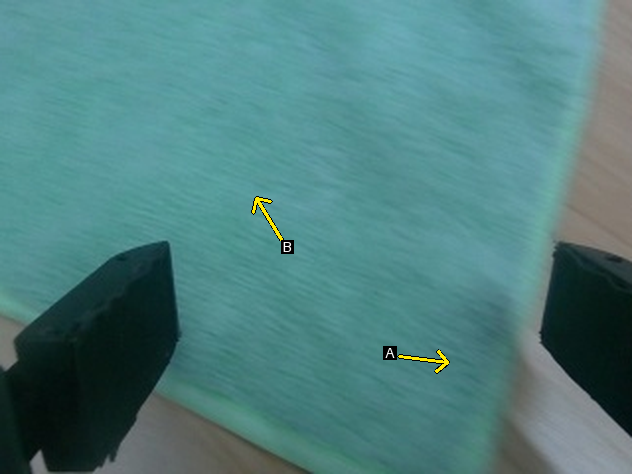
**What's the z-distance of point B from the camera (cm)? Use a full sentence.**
The photo places point B at a depth of 13.9 cm.

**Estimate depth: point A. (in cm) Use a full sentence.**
Point A has a depth from the camera of 11.3 cm.

